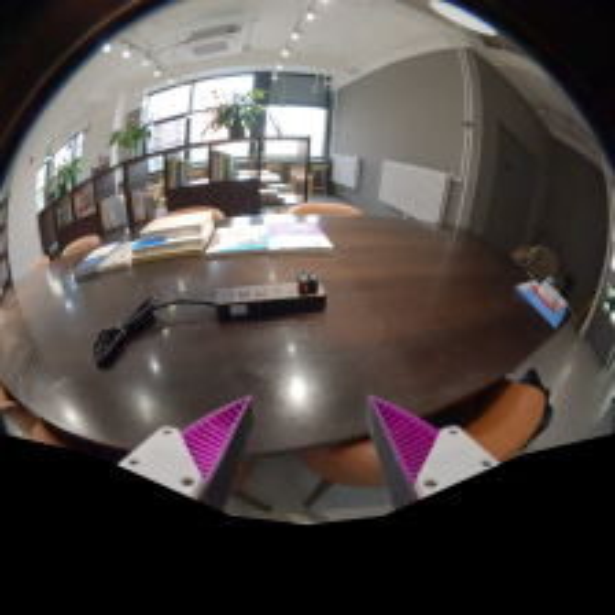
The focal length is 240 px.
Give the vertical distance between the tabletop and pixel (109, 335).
0.7 inches

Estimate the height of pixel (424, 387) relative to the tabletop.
0.0 inches

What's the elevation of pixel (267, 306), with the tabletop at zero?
0.7 inches

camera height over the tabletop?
11.6 inches

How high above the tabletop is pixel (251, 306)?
0.8 inches

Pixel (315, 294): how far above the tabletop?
1.2 inches

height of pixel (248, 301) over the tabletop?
1.2 inches

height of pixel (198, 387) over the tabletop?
0.0 inches

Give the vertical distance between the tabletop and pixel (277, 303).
0.8 inches

